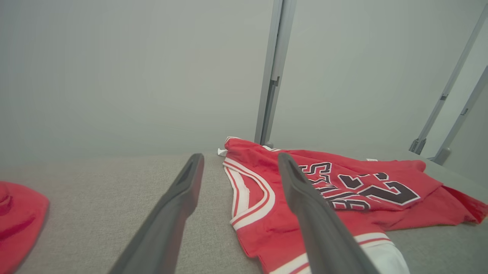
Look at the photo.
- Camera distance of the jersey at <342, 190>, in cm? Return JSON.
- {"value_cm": 29}
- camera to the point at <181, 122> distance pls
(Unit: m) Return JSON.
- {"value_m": 0.62}
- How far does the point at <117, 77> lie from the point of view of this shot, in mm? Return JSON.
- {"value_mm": 504}
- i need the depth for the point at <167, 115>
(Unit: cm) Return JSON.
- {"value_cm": 59}
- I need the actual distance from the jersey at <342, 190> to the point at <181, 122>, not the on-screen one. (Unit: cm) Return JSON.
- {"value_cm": 51}
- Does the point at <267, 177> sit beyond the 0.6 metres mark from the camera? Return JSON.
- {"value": false}
